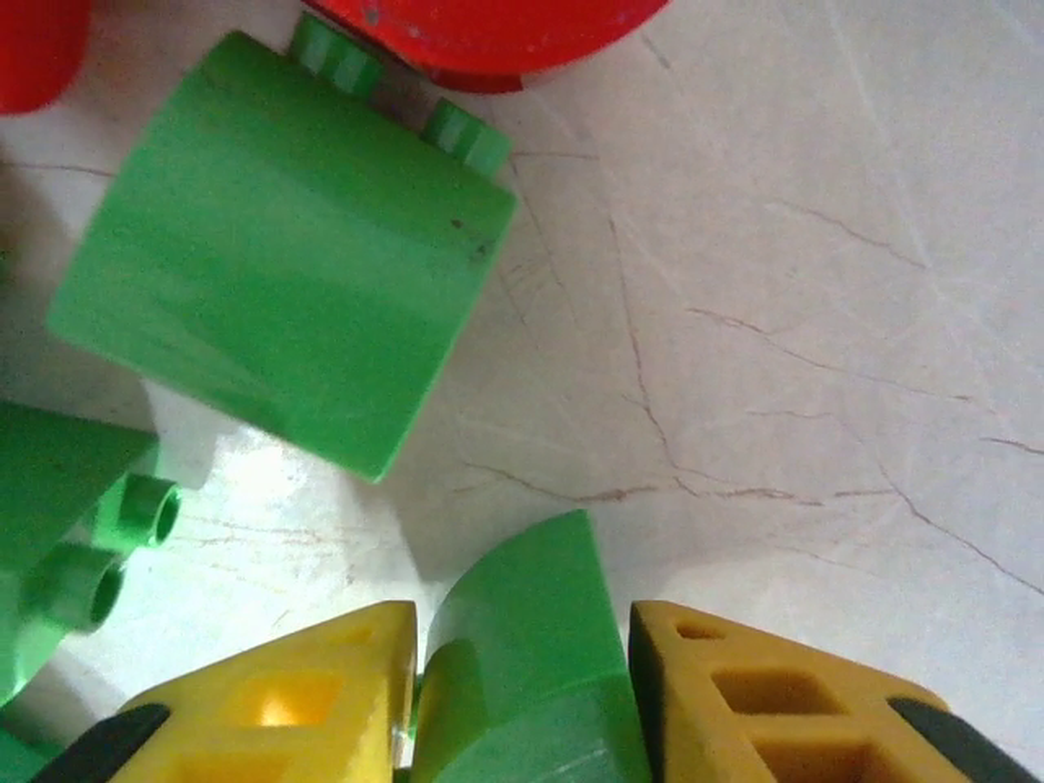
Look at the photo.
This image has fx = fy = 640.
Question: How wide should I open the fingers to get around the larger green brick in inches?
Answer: 1.2

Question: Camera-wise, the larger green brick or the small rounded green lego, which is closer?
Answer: larger green brick

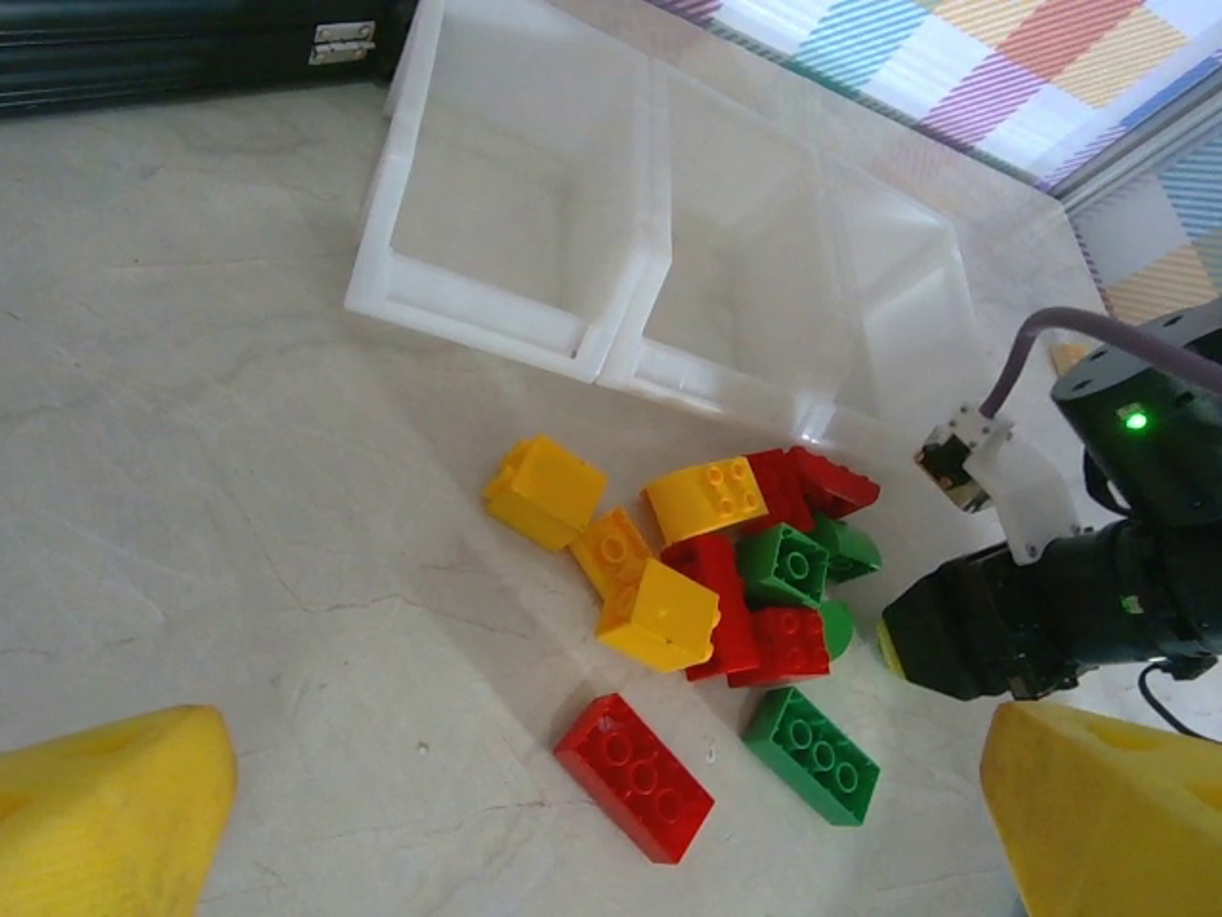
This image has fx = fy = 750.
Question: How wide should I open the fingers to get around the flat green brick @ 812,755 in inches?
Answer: 1.5

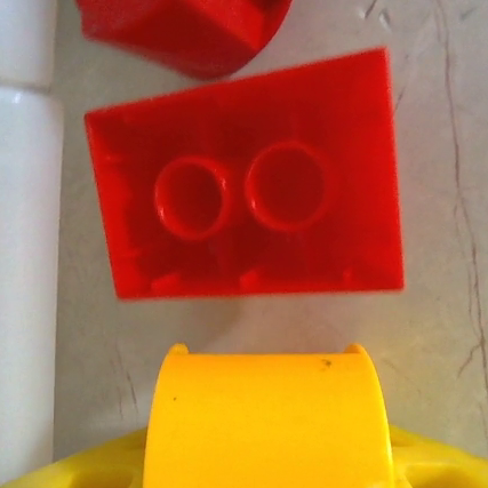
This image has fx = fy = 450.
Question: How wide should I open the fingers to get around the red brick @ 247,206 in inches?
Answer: 1.2

